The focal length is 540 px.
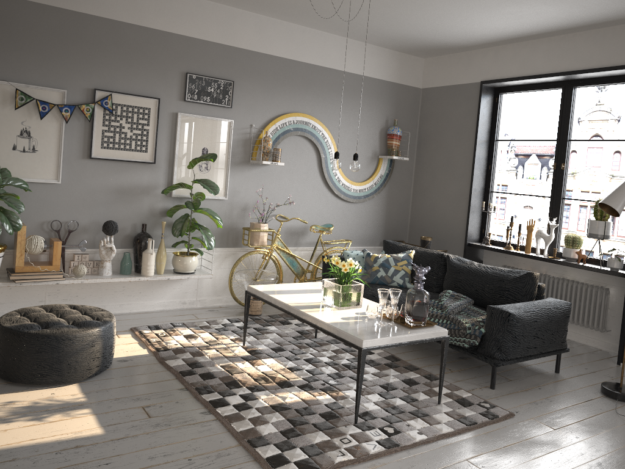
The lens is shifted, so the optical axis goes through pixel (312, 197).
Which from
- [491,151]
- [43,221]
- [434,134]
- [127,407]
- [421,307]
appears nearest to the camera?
[127,407]

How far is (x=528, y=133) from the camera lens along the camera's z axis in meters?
40.4

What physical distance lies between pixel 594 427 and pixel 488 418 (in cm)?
69

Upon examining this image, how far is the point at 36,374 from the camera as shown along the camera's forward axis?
3.24 metres

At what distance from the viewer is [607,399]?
388 centimetres

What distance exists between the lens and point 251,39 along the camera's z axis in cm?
549

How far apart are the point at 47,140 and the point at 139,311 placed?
174 cm

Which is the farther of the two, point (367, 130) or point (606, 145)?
point (606, 145)

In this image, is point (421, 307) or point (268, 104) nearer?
point (421, 307)

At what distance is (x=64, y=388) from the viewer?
129 inches

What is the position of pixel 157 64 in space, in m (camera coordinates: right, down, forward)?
(-1.43, -1.23, 4.98)

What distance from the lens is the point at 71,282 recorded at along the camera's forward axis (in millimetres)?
4437

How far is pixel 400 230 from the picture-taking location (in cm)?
688

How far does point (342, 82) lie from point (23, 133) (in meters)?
3.32

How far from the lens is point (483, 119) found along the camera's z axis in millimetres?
6109

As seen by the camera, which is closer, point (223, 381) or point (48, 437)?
point (48, 437)

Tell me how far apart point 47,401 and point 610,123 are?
3905cm

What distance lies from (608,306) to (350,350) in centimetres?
258

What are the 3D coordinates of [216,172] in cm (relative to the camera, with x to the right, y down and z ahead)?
(-95, -25, 538)

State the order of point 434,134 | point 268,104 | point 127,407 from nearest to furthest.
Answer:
point 127,407 < point 268,104 < point 434,134

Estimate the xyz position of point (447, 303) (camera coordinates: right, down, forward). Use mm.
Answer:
(1097, 860, 4401)

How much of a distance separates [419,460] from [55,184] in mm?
3587

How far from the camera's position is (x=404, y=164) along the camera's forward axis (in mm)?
6823
